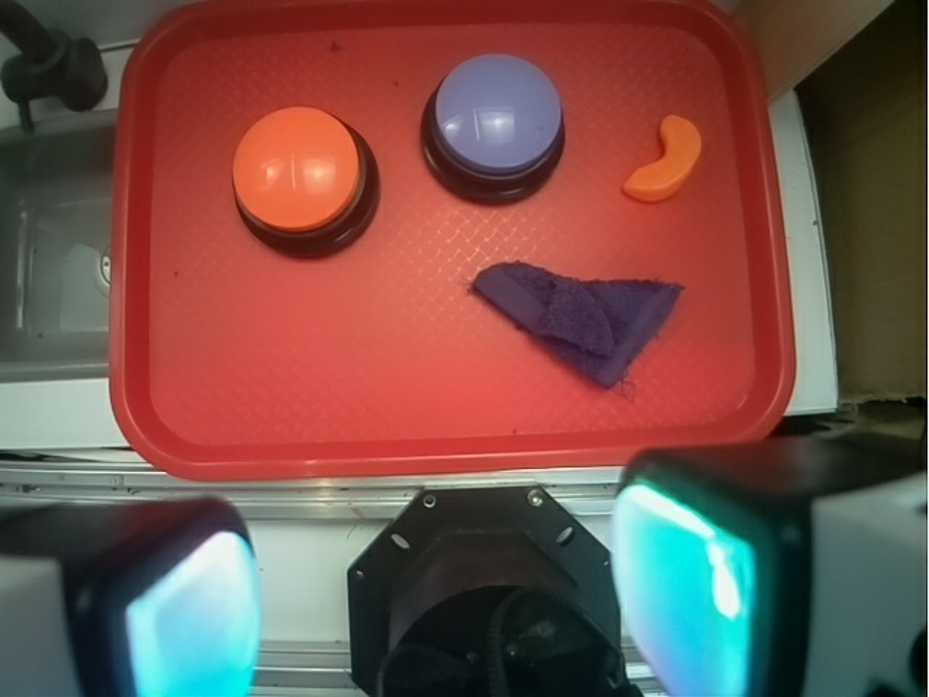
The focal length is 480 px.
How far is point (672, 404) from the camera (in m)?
0.280
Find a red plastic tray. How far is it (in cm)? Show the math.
Pixel: (363, 407)
Endpoints: (112, 240), (783, 240)
Span in pixels = 783 − 112 = 671 px
True span ≈ 39.7 cm
Distance = focal length × true span / span in pixels = 480 × 39.7 / 671 = 28.4 cm
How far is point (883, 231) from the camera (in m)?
0.258
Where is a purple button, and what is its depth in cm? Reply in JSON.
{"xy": [494, 116], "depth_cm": 25.0}
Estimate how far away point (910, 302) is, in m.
0.244
